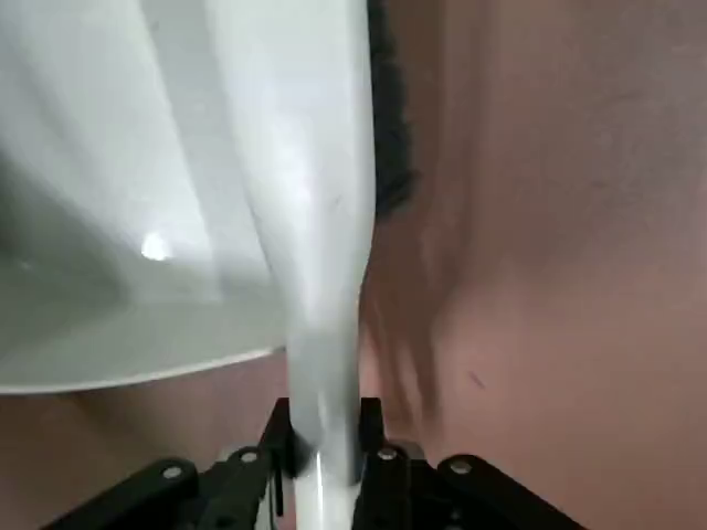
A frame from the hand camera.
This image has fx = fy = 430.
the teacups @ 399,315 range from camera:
Not in frame.
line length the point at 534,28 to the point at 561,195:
5.8cm.
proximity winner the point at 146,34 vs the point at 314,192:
The point at 314,192.
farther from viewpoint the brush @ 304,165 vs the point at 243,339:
The point at 243,339.
